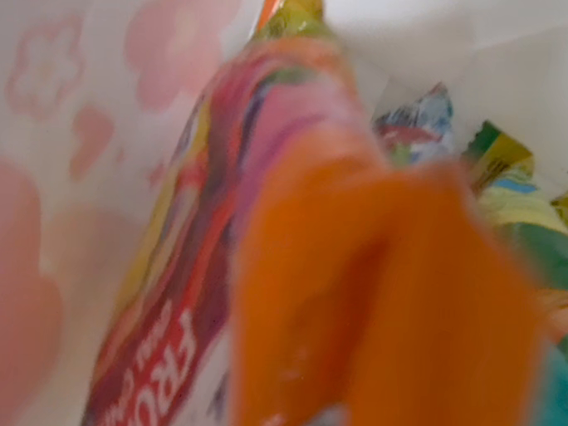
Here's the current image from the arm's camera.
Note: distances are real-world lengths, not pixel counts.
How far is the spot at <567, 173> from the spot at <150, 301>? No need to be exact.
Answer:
approximately 12 centimeters
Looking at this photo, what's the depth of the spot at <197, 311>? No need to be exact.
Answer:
approximately 8 centimeters
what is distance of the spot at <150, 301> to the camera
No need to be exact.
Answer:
approximately 11 centimeters
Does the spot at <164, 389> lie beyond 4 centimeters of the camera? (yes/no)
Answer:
yes
